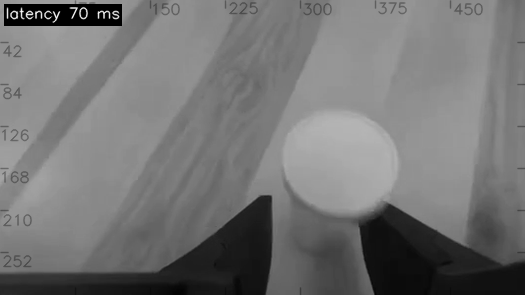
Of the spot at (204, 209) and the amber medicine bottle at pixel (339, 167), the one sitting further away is the spot at (204, 209).
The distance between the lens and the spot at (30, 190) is 14.7 cm.
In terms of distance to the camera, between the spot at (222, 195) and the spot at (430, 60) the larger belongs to the spot at (430, 60).
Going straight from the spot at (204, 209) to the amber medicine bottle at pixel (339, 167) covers 7.7 cm.
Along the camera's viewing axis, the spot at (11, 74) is 18.4 cm out.
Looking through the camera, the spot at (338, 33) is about 18.4 cm away.
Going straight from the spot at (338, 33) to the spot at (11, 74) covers 18.4 cm.
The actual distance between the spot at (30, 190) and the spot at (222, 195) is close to 8.6 cm.
